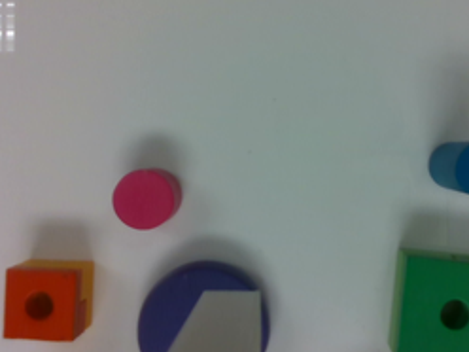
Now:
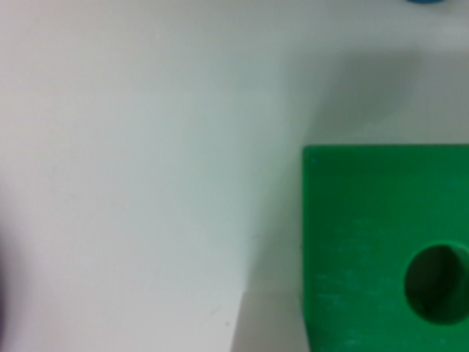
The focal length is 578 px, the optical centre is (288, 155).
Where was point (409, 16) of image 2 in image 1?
[445, 194]
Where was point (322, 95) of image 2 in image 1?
[406, 228]
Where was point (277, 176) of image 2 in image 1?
[386, 263]
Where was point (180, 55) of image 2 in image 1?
[345, 210]
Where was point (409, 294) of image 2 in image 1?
on the gripper
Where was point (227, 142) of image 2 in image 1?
[365, 248]
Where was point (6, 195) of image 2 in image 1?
[272, 270]
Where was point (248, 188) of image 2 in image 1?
[374, 268]
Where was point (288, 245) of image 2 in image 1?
[391, 292]
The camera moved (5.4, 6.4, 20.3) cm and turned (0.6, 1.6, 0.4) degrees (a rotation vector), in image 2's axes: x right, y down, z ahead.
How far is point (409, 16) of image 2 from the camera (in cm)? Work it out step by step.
In image 1: (445, 194)
Lens distortion: small
Corrected for the turn = (445, 194) rotated by (-0.6, -1.6, -0.4) degrees = (428, 199)
Disparity in y = 199 − 16 = 183 px
Pixels from centre = 199 − 155 = 44 px
Depth = (focal length × move down − pixels from centre × move ahead) ÷ disparity = (578 × 6.4 − 44 × 20.3) ÷ 183 = (3699.2 − 893.2) ÷ 183 = 2806 ÷ 183 = 15.3 cm
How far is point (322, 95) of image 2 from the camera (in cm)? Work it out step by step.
In image 1: (406, 228)
Lens distortion: small
Corrected for the turn = (406, 228) rotated by (-0.6, -1.6, -0.4) degrees = (390, 233)
Disparity in y = 233 − 95 = 138 px
Pixels from centre = 233 − 155 = 78 px
Depth = (focal length × move down − pixels from centre × move ahead) ÷ disparity = (578 × 6.4 − 78 × 20.3) ÷ 138 = (3699.2 − 1583.4) ÷ 138 = 2115.8 ÷ 138 = 15.3 cm
